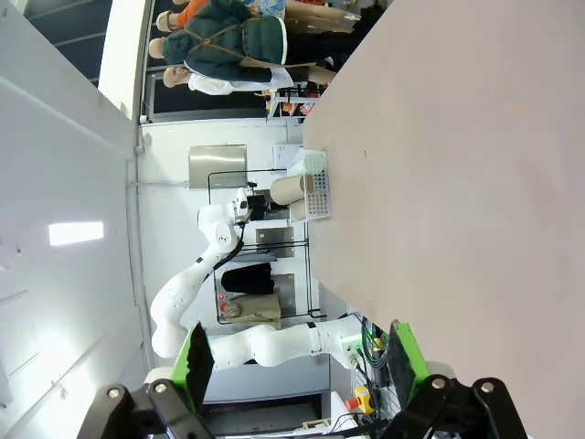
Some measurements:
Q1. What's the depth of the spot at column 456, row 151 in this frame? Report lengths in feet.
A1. 1.2

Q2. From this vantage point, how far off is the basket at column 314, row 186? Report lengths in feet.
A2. 3.0

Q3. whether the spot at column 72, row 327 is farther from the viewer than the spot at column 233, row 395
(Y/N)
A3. N

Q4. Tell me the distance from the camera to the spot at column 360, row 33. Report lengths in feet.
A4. 6.6

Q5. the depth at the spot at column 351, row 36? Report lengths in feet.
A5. 6.5

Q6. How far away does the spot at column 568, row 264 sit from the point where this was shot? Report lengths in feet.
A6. 0.7

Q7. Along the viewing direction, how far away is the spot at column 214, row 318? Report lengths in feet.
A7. 14.1

